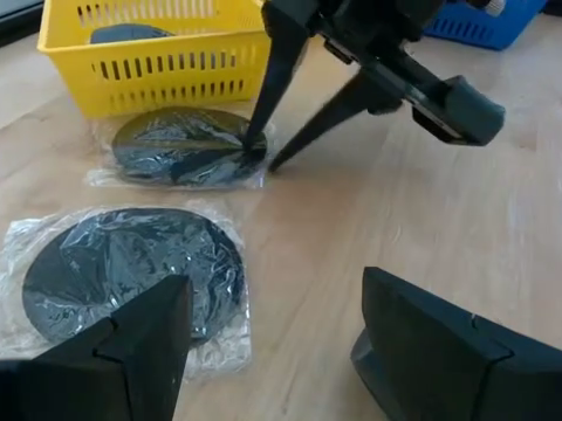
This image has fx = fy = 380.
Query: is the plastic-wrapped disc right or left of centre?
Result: left
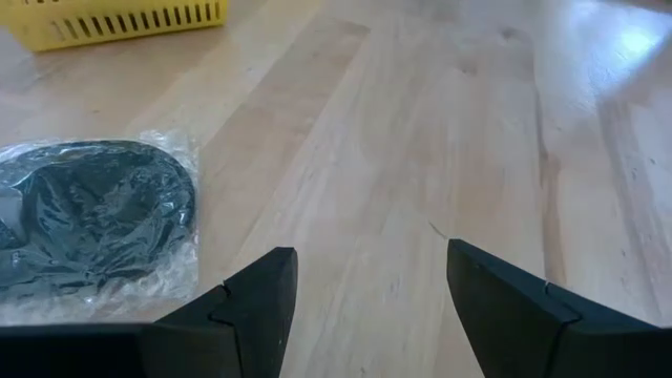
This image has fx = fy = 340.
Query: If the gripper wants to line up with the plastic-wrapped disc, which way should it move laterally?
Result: left
